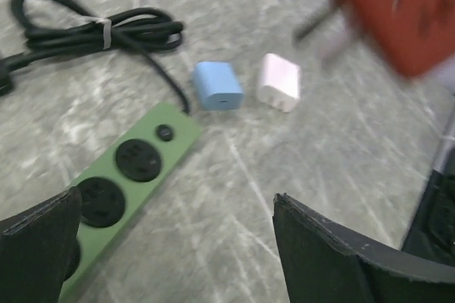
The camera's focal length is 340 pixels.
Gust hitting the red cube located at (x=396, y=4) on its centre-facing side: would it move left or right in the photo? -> right
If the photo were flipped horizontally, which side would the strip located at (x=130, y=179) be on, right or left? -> right
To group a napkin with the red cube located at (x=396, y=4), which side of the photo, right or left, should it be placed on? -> right
